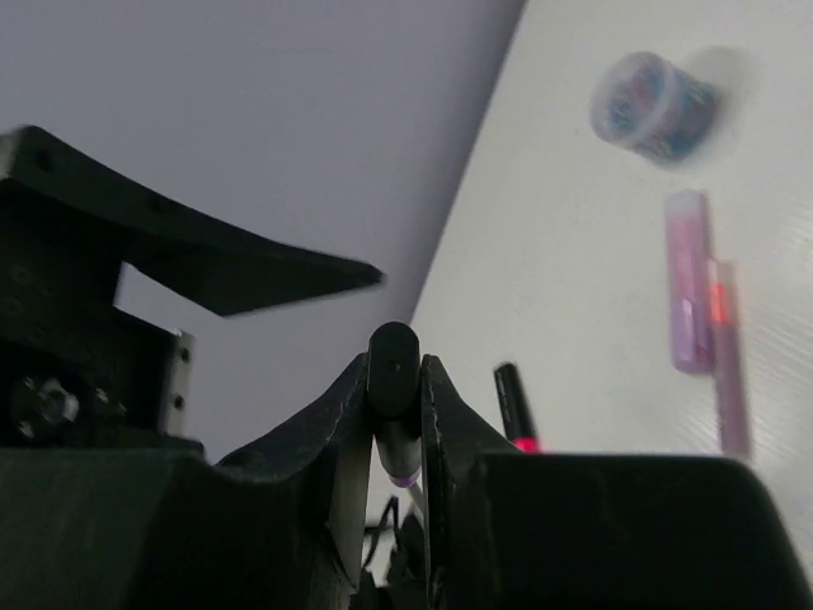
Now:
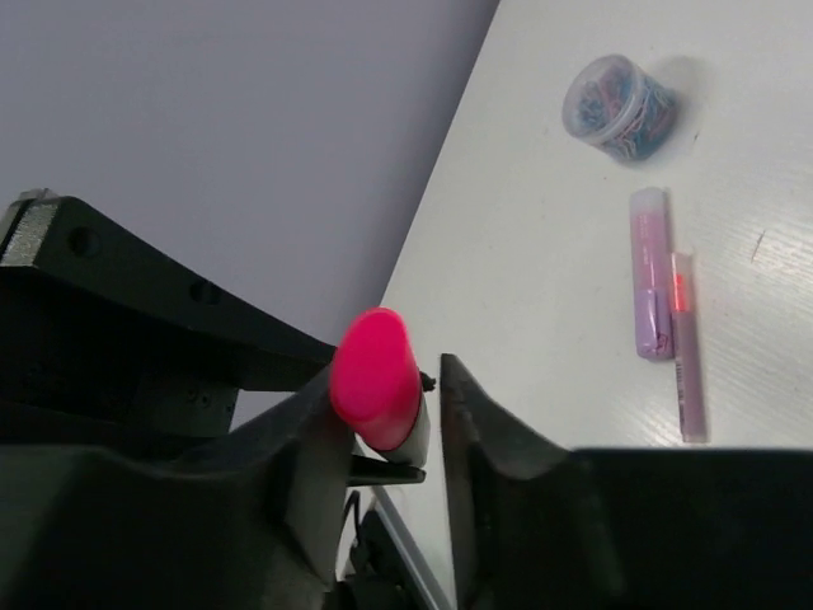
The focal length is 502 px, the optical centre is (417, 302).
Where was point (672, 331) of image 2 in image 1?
[711, 343]
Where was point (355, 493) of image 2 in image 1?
[393, 498]
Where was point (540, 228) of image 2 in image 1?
[572, 232]
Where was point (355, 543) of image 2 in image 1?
[394, 547]
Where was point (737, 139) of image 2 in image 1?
[782, 136]
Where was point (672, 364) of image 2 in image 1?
[711, 378]
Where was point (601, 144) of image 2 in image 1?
[633, 146]
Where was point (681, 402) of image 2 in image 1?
[721, 420]
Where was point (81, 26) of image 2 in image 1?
[119, 52]
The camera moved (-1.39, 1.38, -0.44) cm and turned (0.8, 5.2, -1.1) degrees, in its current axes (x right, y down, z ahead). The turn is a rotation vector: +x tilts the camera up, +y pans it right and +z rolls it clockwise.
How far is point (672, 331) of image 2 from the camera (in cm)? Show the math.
Match in image 1: (711, 343)
Lens distortion: small
With the camera's turn undone = (711, 343) rotated by (-0.8, -5.2, 1.1) degrees = (652, 353)
Shift in y = 353 − 331 = 22 px
Pixels from centre = 353 − 302 = 51 px
Depth = (focal length × move down − pixels from centre × move ahead) / shift = (502 × 1.38 − 51 × (-0.44)) / 22 = (692.76 − (-22.44)) / 22 = 715.2 / 22 = 32.5 cm
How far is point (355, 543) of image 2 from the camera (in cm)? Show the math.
Match in image 1: (394, 547)
Lens distortion: small
With the camera's turn undone = (394, 547) rotated by (-0.8, -5.2, 1.1) degrees = (343, 557)
Shift in y = 557 − 543 = 14 px
Pixels from centre = 557 − 302 = 255 px
Depth = (focal length × move down − pixels from centre × move ahead) / shift = (502 × 1.38 − 255 × (-0.44)) / 14 = (692.76 − (-112.2)) / 14 = 804.96 / 14 = 57.5 cm
